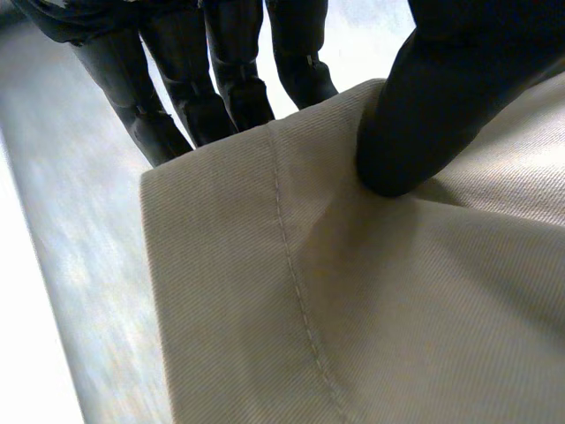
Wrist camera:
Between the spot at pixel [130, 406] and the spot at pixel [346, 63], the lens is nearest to the spot at pixel [130, 406].
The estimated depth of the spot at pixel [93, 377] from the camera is 696 millimetres.
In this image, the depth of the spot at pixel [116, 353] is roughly 698 millimetres.
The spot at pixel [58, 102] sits 760 millimetres from the camera.
